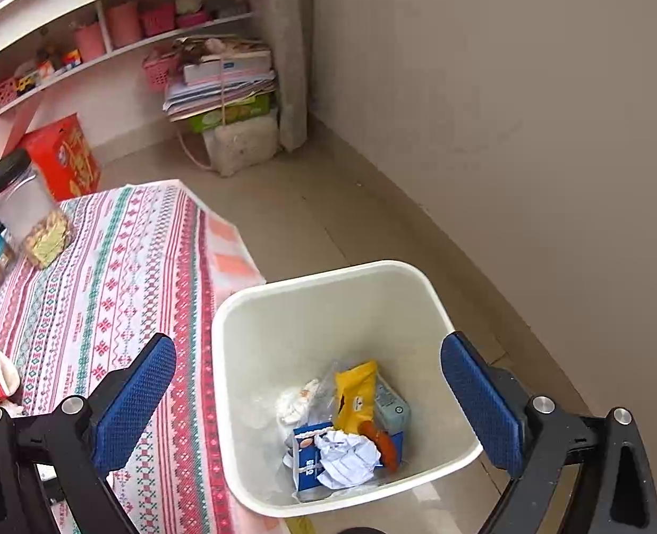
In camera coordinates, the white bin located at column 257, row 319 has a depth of 348 mm.
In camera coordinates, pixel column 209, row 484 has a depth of 206 mm.
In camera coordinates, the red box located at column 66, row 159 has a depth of 727 mm.
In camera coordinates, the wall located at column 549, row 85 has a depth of 298 mm.
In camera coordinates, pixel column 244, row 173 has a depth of 931 mm.
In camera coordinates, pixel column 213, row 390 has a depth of 261 mm.
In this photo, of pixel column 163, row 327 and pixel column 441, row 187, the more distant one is pixel column 441, row 187.
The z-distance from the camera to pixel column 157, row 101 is 1007 mm.
